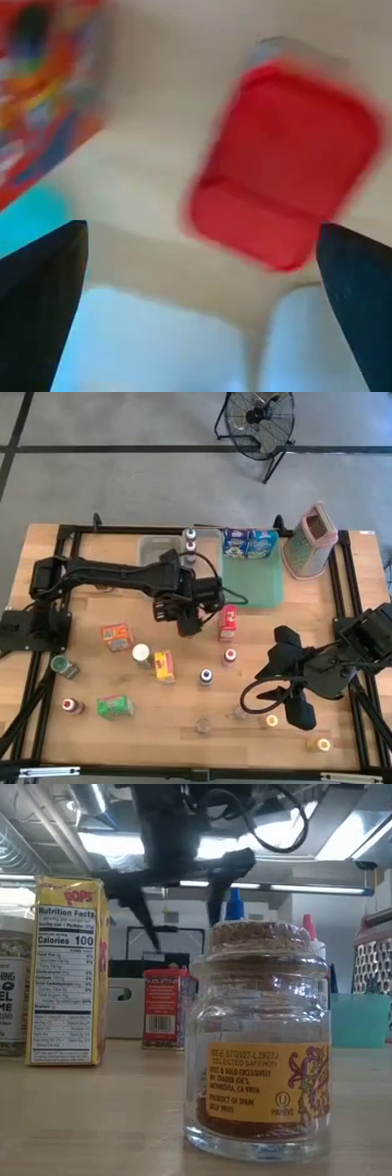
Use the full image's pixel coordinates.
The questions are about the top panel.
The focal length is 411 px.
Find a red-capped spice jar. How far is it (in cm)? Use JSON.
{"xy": [286, 167], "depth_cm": 12.6}
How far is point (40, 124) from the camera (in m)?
0.16
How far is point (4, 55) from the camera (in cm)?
13.1
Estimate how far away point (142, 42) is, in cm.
20.4
